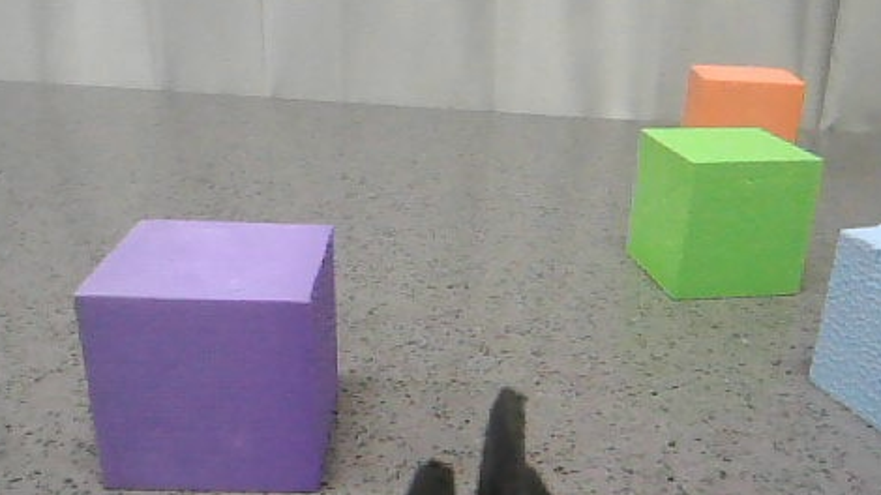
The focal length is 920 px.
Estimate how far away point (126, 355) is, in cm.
24.1
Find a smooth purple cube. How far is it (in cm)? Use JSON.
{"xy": [214, 355], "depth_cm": 24.2}
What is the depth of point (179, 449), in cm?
25.3
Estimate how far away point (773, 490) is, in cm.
27.4
